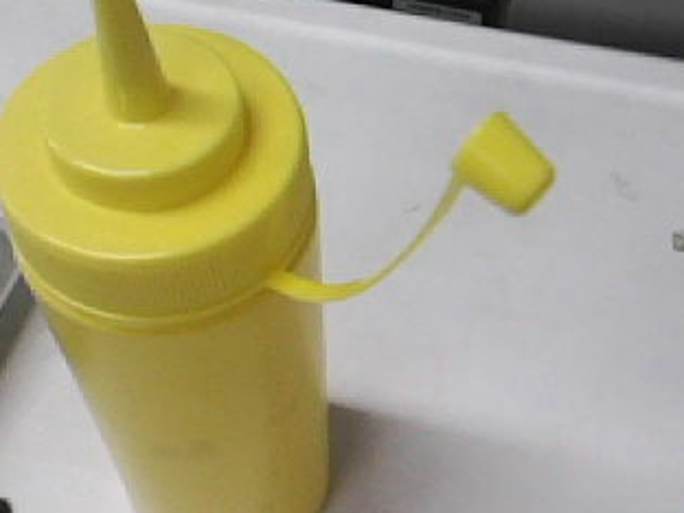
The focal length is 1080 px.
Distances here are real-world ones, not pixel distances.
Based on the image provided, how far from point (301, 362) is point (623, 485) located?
5.62 inches

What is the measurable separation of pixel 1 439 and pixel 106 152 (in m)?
0.188

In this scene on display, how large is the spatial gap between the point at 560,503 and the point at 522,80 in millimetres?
183

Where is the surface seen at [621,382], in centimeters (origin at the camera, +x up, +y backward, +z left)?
(-4.2, -36.0, -9.4)

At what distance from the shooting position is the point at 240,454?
25.8cm

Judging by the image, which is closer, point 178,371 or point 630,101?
point 178,371

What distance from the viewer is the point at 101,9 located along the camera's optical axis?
177 millimetres

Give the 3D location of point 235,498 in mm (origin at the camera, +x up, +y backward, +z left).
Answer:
(-63, -279, 28)

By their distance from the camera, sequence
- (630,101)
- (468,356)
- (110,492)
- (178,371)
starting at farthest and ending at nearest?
(630,101)
(468,356)
(110,492)
(178,371)

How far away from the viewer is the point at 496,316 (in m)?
0.376

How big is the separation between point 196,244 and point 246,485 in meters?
0.103

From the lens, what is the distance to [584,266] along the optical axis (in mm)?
389

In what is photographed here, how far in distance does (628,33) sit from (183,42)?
297mm

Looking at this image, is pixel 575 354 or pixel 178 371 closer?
pixel 178 371

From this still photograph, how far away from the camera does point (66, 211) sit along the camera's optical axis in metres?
0.194

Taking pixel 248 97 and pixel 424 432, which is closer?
pixel 248 97

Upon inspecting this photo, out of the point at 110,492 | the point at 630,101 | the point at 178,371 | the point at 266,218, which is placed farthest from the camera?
the point at 630,101

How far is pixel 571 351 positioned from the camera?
0.368m

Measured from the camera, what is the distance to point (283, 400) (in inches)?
9.86

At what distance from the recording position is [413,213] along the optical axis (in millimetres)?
403

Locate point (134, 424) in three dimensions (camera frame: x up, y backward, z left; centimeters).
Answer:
(-3.7, -24.1, 4.6)

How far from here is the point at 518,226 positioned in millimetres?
399

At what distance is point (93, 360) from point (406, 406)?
154mm
